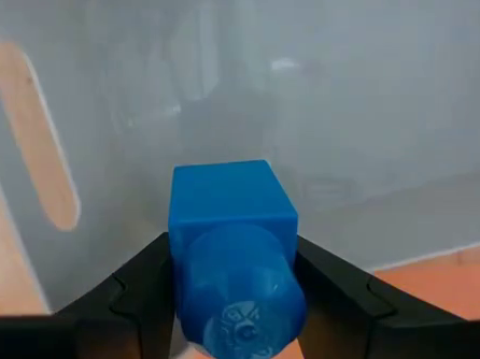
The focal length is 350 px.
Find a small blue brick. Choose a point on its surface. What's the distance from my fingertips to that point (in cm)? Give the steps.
Where the fingertips would meet: pixel (229, 246), depth ~ 10.9 cm
Small blue brick: pixel (234, 244), depth ~ 7.7 cm
Forward = object depth - fingertip depth = 7.7 - 10.9 = -3.2 cm
Right of the fingertips ~ -0.2 cm
Down from the fingertips ~ -0.6 cm
Straight-line distance = sqrt(forward**2 + right**2 + down**2) = sqrt((-3.2)**2 + (-0.2)**2 + (-0.6)**2) = 3.3 cm
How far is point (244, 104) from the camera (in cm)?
15.0
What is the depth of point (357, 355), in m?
0.063
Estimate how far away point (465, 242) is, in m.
0.131
